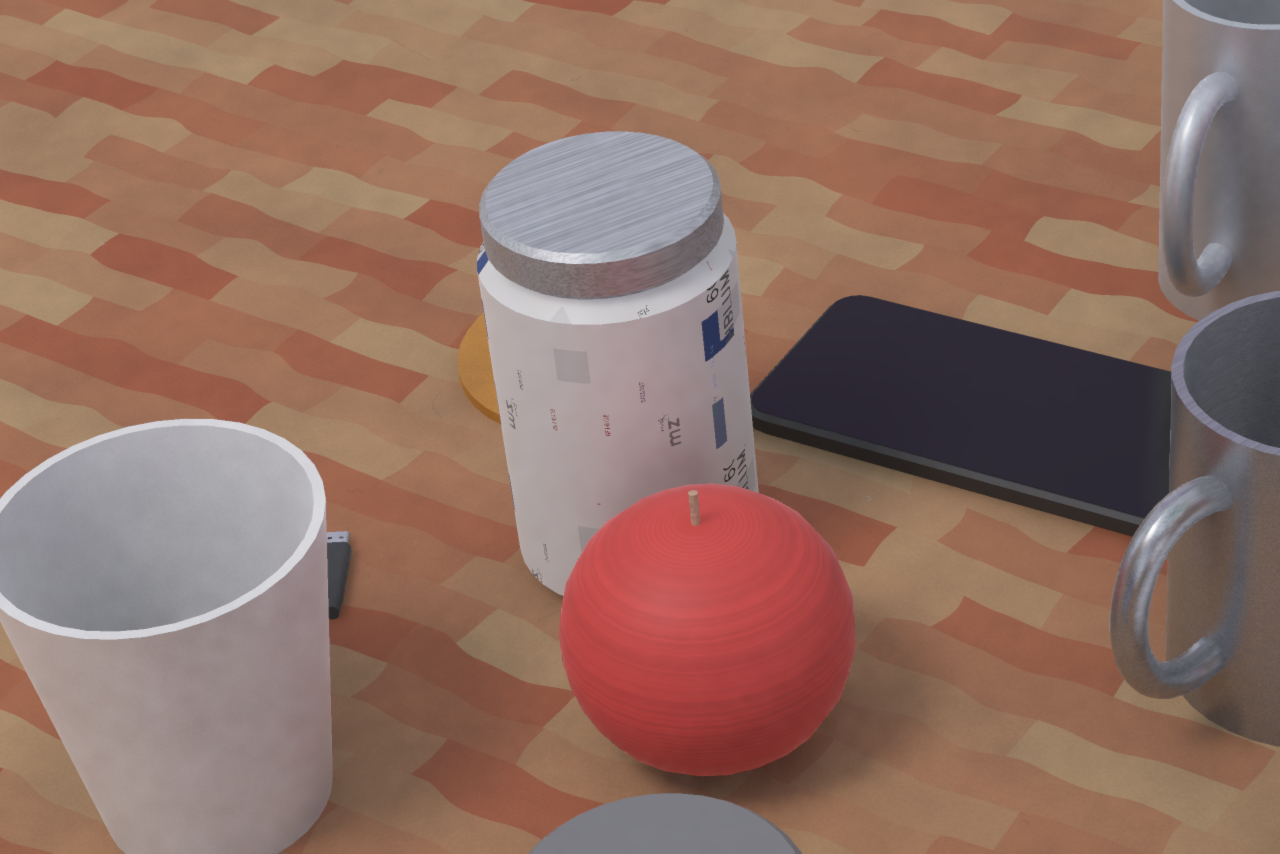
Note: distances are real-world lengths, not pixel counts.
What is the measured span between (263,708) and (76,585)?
0.253ft

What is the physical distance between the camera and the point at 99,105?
111.6cm

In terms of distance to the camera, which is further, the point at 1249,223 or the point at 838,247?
the point at 838,247

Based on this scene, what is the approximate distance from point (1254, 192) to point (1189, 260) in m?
0.035

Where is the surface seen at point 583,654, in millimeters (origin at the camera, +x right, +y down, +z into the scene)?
(-15, 61, 745)

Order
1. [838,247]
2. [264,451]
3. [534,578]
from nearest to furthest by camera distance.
1. [264,451]
2. [534,578]
3. [838,247]

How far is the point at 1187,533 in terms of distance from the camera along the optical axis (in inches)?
29.43

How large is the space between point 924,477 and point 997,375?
0.050 meters

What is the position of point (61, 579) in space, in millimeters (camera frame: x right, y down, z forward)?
(-158, 42, 765)

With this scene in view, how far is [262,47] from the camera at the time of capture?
1142 millimetres

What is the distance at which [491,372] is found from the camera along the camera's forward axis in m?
0.934

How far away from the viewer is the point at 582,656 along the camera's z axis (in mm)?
746

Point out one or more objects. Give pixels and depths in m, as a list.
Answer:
- jar (611, 334): 0.768 m
- mug (1215, 530): 0.734 m

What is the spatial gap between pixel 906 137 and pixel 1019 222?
7.3 centimetres

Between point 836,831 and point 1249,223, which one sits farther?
point 1249,223

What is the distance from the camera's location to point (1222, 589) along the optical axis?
743 millimetres

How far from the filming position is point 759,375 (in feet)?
3.035

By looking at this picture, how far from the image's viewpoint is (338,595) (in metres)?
0.846
